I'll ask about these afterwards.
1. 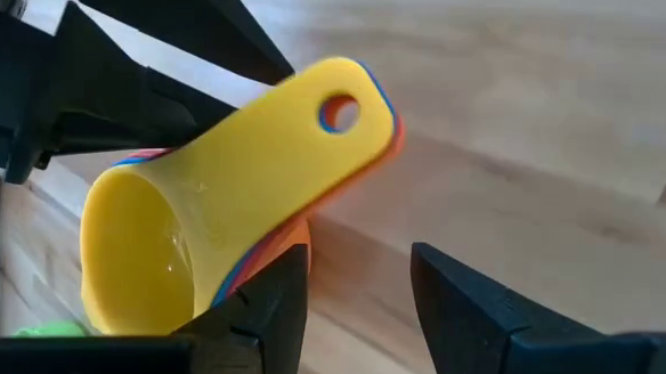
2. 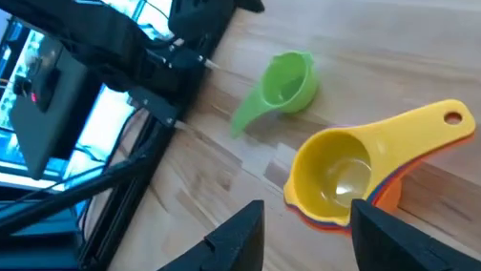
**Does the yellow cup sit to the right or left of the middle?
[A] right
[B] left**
A

